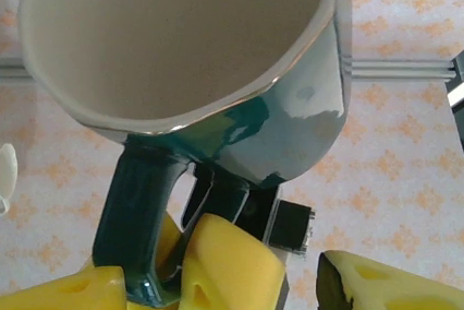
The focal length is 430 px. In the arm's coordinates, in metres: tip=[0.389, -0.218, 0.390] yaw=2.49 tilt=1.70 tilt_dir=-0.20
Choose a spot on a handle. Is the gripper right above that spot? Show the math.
Handle: pixel (138, 214)
Going straight down, the gripper lands at: (146, 279)
Error right in the image ~ -0.006 m
Error up in the image ~ -0.012 m (as if seen from straight overhead; perspective puts the point's pixel above the landing spot)
Image right, in the arm's axes = (cos(yaw), sin(yaw)) = (cos(2.49), sin(2.49)) = (-0.795, 0.606)
Image up, in the arm's axes = (-sin(yaw), cos(yaw)) = (-0.606, -0.795)
Move = error right * image right + error up * image up = -0.006 * (-0.795, 0.606) + (-0.012) * (-0.606, -0.795) = (0.012, 0.006) m
Target = tip + move = (0.389, -0.218) + (0.012, 0.006) = (0.401, -0.212) m
Distance to move = sqrt(0.012**2 + 0.006**2) = 0.013 m
Lined up (within 0.02 m)? 0.013 < 0.02, so yes
